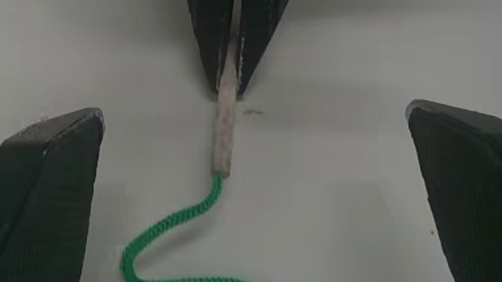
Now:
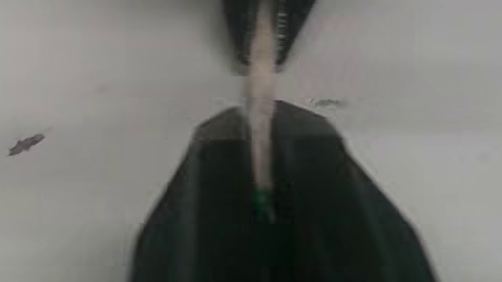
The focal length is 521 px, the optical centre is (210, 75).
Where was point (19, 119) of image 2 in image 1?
[43, 119]
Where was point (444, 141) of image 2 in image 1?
[347, 141]
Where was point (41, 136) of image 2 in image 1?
hidden
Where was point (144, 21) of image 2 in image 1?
[138, 52]
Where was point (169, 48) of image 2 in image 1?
[156, 71]
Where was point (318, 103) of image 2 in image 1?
[260, 113]
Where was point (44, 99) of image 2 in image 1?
[62, 106]
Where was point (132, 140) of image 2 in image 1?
[127, 135]
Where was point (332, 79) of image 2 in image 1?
[271, 97]
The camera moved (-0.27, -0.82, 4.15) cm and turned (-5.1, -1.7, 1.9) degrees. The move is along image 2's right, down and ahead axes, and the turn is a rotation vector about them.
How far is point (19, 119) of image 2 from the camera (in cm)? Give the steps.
Match in image 1: (43, 119)
Lens distortion: small
With the camera's turn undone = (43, 119) rotated by (5.1, 1.7, -1.9) degrees = (61, 78)
Parallax in x = 61 - 19 = 42 px
Pixels from centre = 61 - 210 = -149 px
Depth = (focal length * move right - pixels from centre * move ahead) / parallax = (521 * (-0.27) - (-149) * 4.15) / 42 = (-140.67 - (-618.35)) / 42 = 477.68 / 42 = 11.4 cm
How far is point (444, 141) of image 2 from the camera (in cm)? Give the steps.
Match in image 1: (347, 141)
Lens distortion: small
With the camera's turn undone = (347, 141) rotated by (5.1, 1.7, -1.9) degrees = (364, 90)
Parallax in x = 364 - 444 = -80 px
Pixels from centre = 364 - 210 = 154 px
Depth = (focal length * move right - pixels from centre * move ahead) / parallax = (521 * (-0.27) - 154 * 4.15) / (-80) = (-140.67 - 639.1) / (-80) = -779.77 / (-80) = 9.7 cm
